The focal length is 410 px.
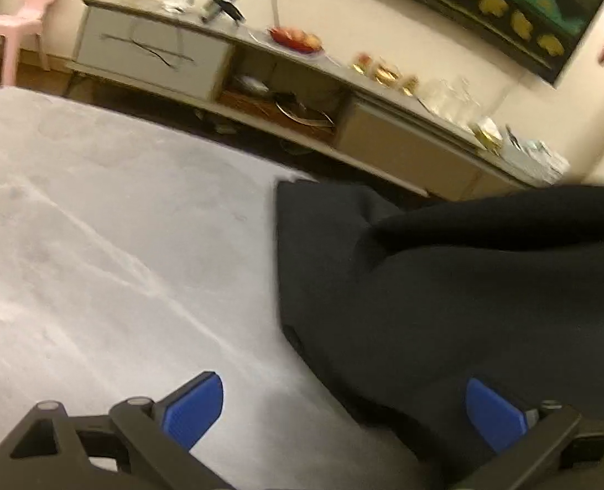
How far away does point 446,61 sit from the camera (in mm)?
1570

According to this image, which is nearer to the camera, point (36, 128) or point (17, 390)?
point (17, 390)

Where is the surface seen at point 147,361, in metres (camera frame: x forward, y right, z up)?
(0.241, -0.098, -0.070)

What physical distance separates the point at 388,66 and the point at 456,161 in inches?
19.79

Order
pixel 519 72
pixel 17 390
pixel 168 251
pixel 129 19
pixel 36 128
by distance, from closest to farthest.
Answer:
pixel 17 390 → pixel 168 251 → pixel 36 128 → pixel 129 19 → pixel 519 72

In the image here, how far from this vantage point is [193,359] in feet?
0.84

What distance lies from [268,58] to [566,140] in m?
1.46

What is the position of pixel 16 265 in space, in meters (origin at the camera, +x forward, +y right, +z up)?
(0.253, -0.210, -0.009)

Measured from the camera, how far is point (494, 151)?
1.64 metres

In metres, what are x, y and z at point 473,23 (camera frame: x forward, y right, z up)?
(1.384, 0.644, 0.902)

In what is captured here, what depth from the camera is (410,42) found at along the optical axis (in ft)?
5.05

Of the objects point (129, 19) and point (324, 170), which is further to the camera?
point (324, 170)

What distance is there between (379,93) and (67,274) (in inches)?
53.77

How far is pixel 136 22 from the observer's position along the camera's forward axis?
48.18 inches

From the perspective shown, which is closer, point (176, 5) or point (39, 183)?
point (39, 183)

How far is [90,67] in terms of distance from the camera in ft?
4.31

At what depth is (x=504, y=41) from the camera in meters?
1.41

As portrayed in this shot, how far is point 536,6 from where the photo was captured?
128.7 centimetres

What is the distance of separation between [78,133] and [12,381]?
1.046 feet

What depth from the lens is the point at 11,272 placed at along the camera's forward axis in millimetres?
247

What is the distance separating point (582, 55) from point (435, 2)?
2.534ft

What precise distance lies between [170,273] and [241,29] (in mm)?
1378

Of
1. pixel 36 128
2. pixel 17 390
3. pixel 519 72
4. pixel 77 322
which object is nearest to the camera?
pixel 17 390
